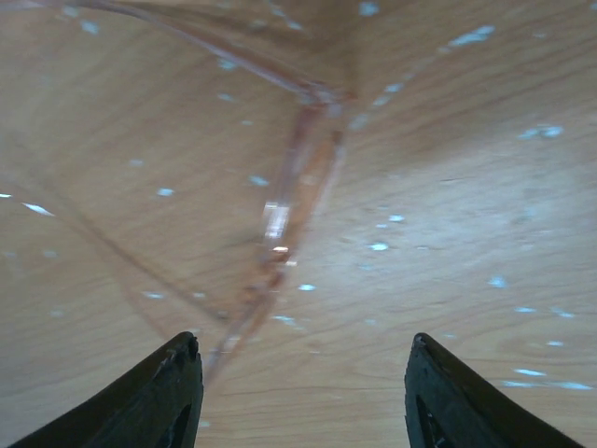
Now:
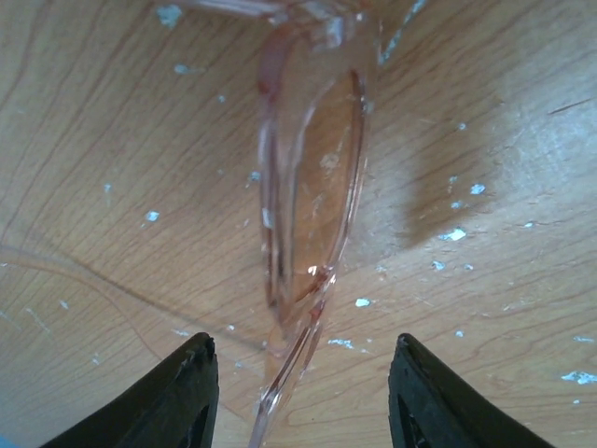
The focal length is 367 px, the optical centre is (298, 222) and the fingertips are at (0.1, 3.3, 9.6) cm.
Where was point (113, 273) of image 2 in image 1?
[111, 233]
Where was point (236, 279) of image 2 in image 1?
[216, 254]
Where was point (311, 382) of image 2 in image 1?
[251, 352]
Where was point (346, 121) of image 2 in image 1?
[325, 157]
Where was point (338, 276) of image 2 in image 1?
[294, 265]
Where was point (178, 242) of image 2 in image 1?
[179, 216]
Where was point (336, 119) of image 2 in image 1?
[320, 155]
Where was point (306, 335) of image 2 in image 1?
[259, 310]
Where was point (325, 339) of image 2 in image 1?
[271, 314]
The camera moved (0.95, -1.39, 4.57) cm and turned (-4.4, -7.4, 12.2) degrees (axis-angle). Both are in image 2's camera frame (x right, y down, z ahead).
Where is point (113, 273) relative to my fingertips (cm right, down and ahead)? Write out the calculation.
In image 1: (111, 233)
Lens distortion: small
Without the rotation = (111, 233) rotated by (4.4, 7.4, -12.2) degrees = (171, 237)
Parallax in x = 171 - 113 = 58 px
Pixels from centre = 171 - 298 = -127 px
Depth = (focal length * move right - pixels from centre * move ahead) / parallax = (367 * 0.95 - (-127) * 4.57) / 58 = (348.65 - (-580.39)) / 58 = 929.04 / 58 = 16.0 cm
Right of the camera ≈ -8.2 cm
Down from the camera ≈ 2.3 cm
From the fingertips = (right, down, depth) - fingertips = (-8.2, 2.3, 16.0) - (0.1, 3.3, 9.6) = (-8.3, -1.0, 6.4) cm
Is that point where the fingertips would close? no
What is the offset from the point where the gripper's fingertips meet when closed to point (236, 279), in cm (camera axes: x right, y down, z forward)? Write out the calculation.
In image 1: (216, 254)
Lens distortion: small
Without the rotation = (216, 254) rotated by (4.4, 7.4, -12.2) degrees = (270, 237)
Parallax in y = 237 - 279 = -42 px
Pixels from centre = 237 - 222 = 15 px
Depth = (focal length * move down - pixels from centre * move ahead) / parallax = (367 * (-1.39) - 15 * 4.57) / (-42) = (-510.13 - 68.55) / (-42) = -578.68 / (-42) = 13.8 cm
Right of the camera = (x - centre x) * depth / focal length = (236 - 298) * 13.8 / 367 = -2.3 cm
Down from the camera = (y - centre y) * depth / focal length = (279 - 222) * 13.8 / 367 = 2.1 cm
From the fingertips = (right, down, depth) - fingertips = (-2.3, 2.1, 13.8) - (0.1, 3.3, 9.6) = (-2.4, -1.2, 4.2) cm
Is that point where the fingertips would close? no
